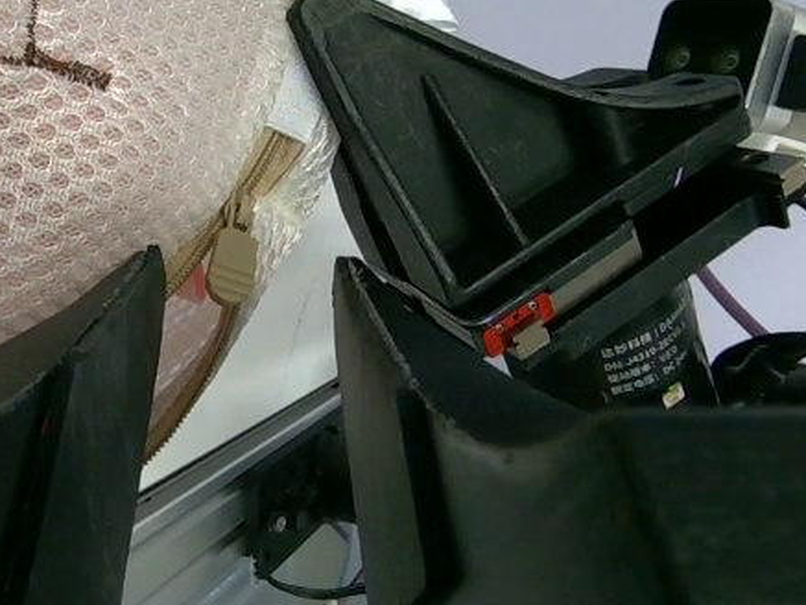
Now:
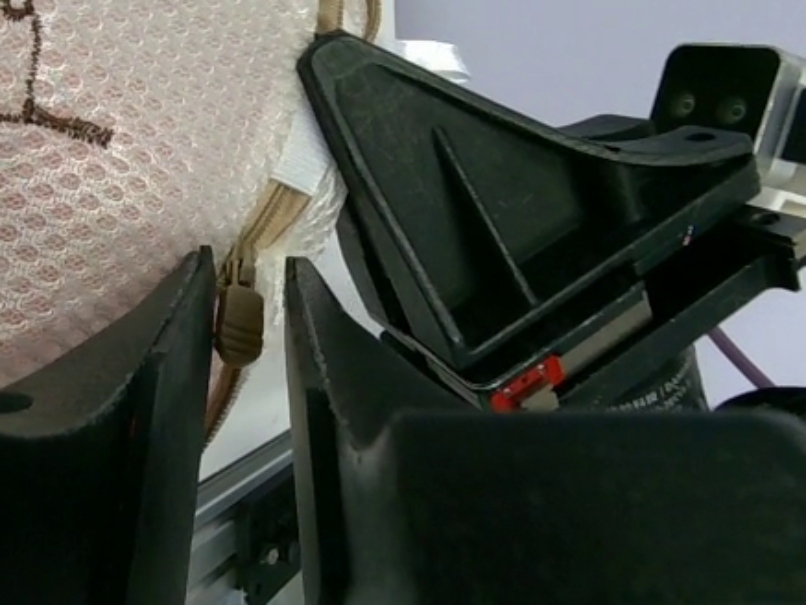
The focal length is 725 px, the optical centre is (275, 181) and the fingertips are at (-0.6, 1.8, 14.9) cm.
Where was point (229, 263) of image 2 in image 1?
[227, 207]
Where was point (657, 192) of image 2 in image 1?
[647, 136]
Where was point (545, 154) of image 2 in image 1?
[534, 99]
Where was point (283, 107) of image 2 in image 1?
[275, 56]
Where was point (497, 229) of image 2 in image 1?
[488, 174]
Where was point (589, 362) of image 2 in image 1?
[580, 299]
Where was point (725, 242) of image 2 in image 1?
[715, 182]
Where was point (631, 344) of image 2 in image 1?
[621, 281]
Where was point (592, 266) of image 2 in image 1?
[583, 207]
